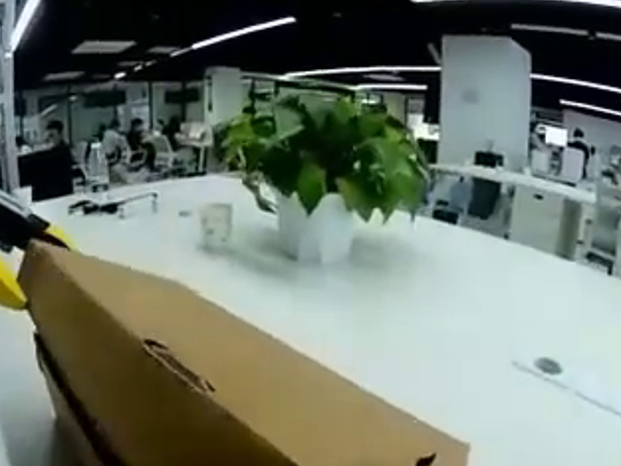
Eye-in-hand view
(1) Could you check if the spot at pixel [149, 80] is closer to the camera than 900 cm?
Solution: Yes
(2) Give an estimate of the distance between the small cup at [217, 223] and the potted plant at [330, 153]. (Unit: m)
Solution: 0.268
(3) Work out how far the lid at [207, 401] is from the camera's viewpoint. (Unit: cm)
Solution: 10.3
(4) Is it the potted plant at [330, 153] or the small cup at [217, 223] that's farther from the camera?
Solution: small cup
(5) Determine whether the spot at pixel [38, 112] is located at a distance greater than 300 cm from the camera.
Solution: Yes
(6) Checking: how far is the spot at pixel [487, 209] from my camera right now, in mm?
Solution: 4451
